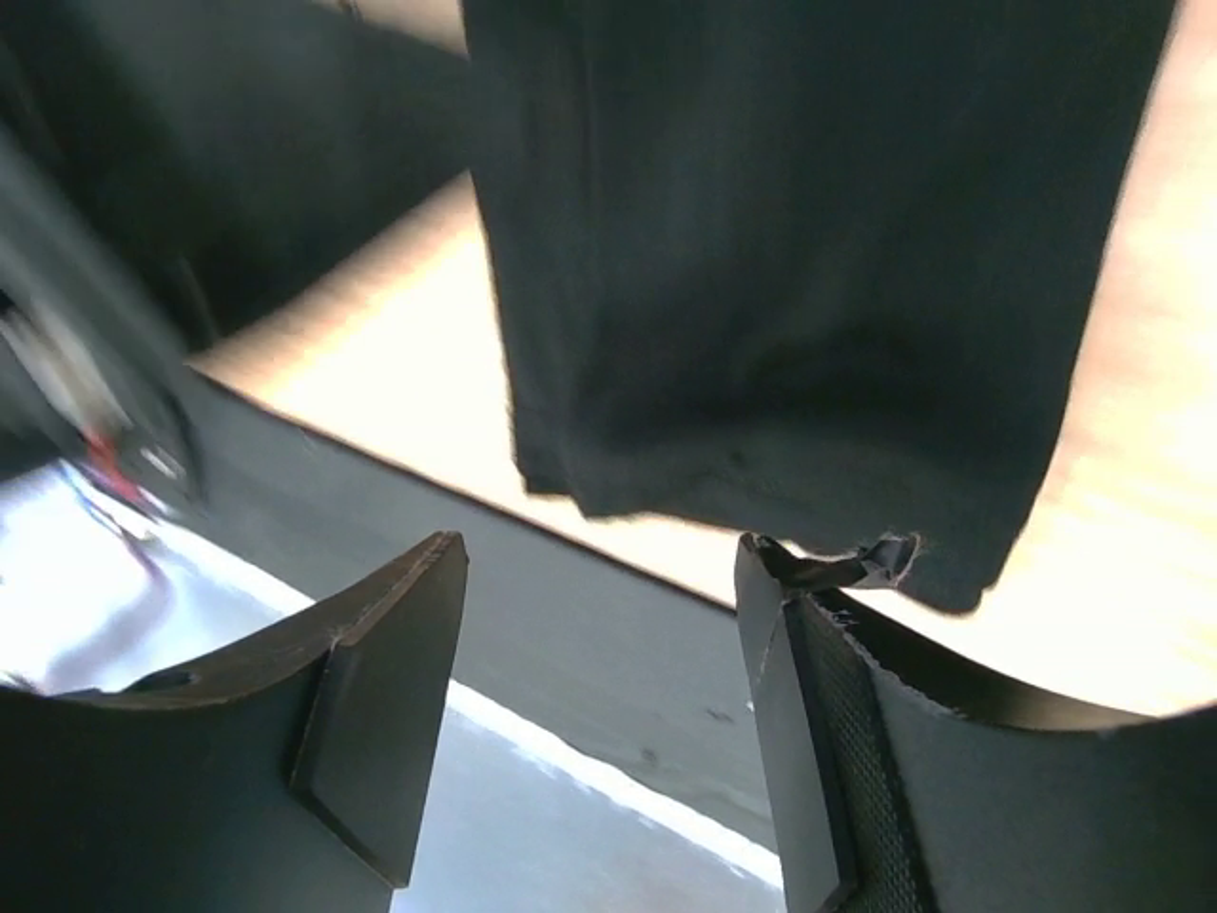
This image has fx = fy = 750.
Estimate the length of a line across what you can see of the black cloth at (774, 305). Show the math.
Actual span ≈ 16.1 cm
Endpoints: (499, 305), (1088, 305)
Apparent span = 1088 - 499 = 589 px
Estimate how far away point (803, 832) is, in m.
0.101
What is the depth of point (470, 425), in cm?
27.6
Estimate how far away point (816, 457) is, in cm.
20.0
